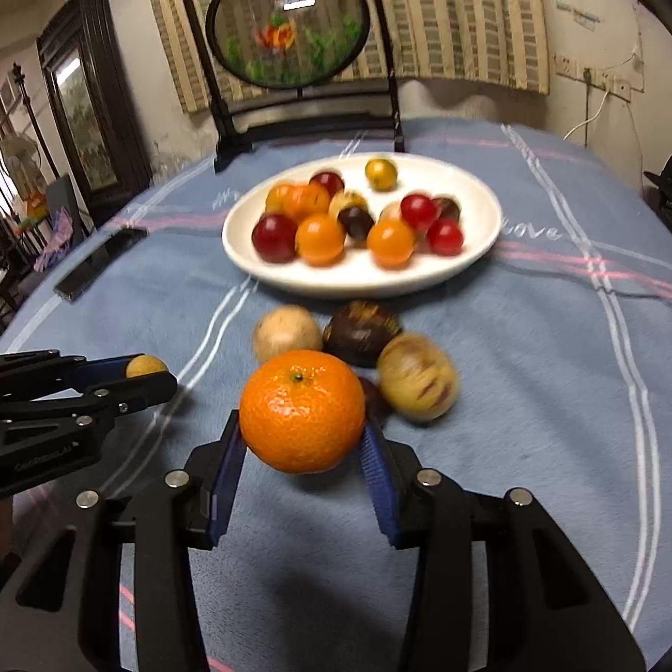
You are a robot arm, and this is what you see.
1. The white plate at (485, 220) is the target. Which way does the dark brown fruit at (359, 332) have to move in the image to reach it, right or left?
Right
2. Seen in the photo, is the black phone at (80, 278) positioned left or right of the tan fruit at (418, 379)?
Left
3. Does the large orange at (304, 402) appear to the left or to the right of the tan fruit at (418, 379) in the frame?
Left
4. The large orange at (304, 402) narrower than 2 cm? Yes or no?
No
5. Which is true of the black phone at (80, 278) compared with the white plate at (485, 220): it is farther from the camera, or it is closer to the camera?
Farther
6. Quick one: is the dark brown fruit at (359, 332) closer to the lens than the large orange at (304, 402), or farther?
Farther
